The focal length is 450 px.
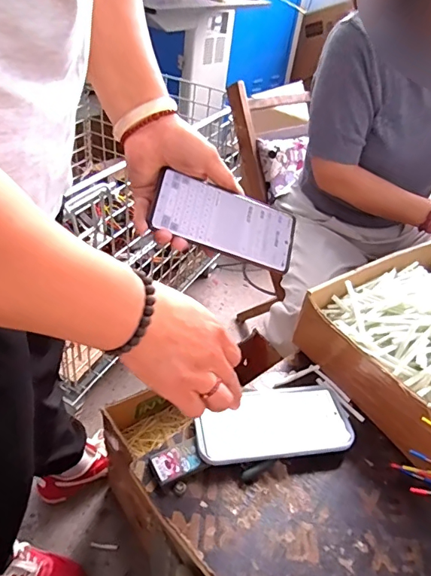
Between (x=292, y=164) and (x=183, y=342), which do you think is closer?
(x=183, y=342)

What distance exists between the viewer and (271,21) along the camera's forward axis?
1.853 metres

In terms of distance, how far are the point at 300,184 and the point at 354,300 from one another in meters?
0.505

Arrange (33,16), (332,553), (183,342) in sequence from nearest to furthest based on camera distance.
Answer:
(33,16), (183,342), (332,553)

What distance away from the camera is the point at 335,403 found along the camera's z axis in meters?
0.527

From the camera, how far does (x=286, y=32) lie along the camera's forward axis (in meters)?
1.998

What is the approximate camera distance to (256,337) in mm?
993

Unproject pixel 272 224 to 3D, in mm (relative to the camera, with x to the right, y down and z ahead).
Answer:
(65, -72, 513)

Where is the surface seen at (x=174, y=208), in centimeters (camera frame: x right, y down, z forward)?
(-4.3, -8.3, 47.4)

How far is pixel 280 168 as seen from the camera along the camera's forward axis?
1.151 metres

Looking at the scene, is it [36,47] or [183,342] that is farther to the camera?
[183,342]

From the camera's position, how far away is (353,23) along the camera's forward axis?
0.755 m

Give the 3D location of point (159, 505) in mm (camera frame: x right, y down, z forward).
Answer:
(-54, 211, 442)

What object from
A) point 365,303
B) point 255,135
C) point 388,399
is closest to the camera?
point 388,399

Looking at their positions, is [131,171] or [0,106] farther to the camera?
[131,171]

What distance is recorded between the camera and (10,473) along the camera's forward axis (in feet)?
1.885

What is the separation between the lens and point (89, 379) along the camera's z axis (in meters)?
1.080

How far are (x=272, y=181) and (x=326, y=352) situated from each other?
667 millimetres

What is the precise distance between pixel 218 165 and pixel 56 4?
22.5cm

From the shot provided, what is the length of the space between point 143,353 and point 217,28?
171.6 centimetres

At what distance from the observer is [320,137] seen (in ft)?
2.758

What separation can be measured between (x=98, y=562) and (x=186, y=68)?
1.605 metres

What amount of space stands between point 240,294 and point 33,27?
1.299m
